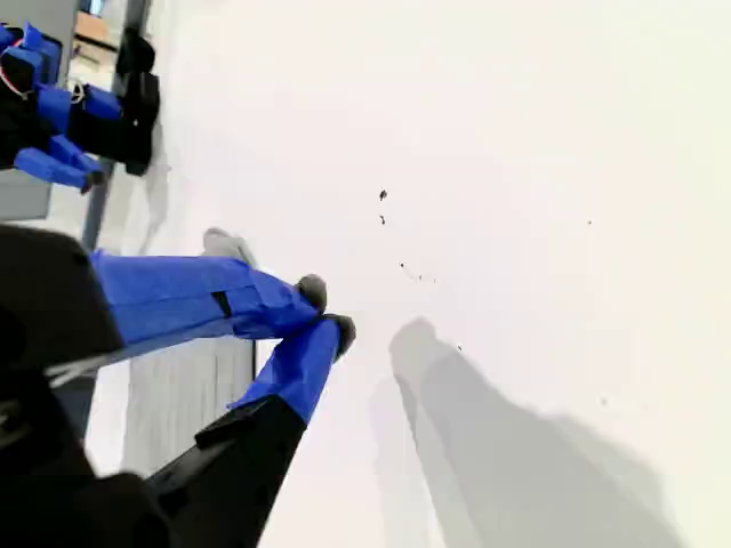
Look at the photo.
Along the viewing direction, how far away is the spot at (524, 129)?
12.6 centimetres.

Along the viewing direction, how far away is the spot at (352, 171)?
19.0 centimetres.

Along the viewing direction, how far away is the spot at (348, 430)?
16.8 centimetres.

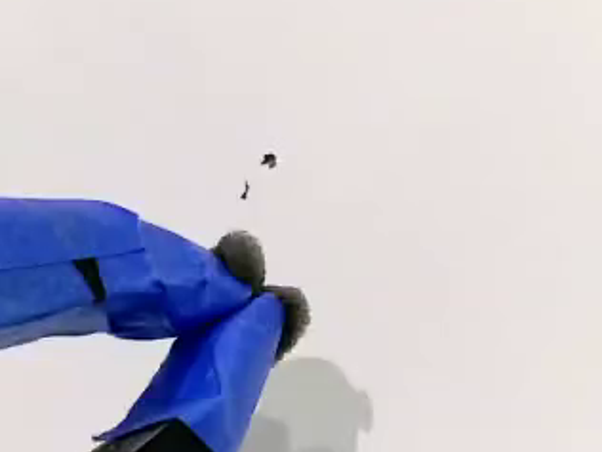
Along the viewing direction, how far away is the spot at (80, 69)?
21.9 centimetres.

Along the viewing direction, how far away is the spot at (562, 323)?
14.6 centimetres.

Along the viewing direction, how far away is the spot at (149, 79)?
20.9 centimetres.

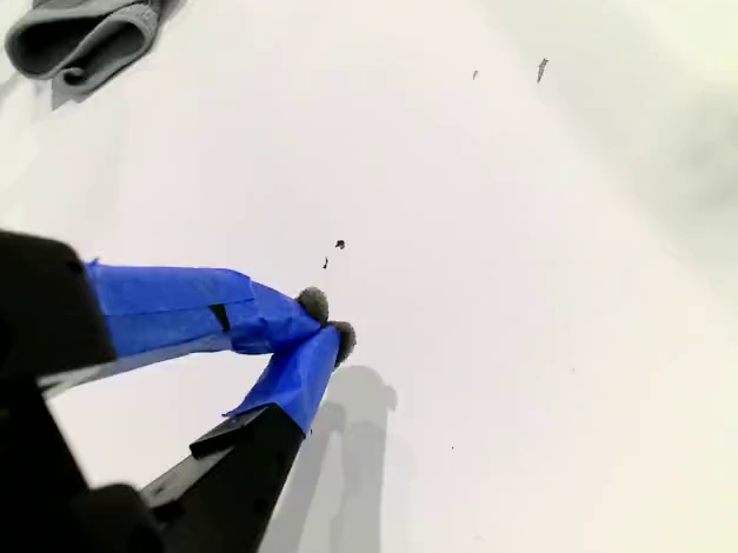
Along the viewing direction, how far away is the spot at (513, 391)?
14.1 centimetres.

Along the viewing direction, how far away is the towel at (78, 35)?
28.7 centimetres.

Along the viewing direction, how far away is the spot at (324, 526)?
14.9 centimetres.

